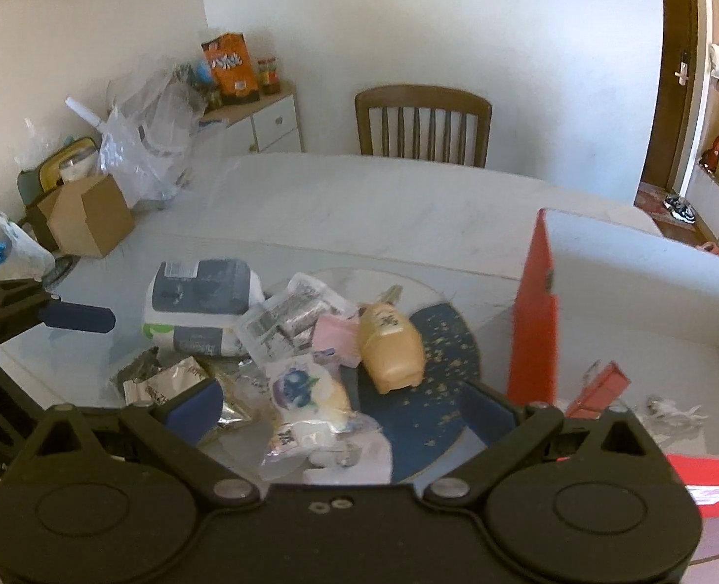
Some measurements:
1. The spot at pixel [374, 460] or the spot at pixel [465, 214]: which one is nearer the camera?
the spot at pixel [374, 460]
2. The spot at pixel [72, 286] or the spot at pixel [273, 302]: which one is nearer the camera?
the spot at pixel [273, 302]
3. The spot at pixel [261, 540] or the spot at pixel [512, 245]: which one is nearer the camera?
the spot at pixel [261, 540]
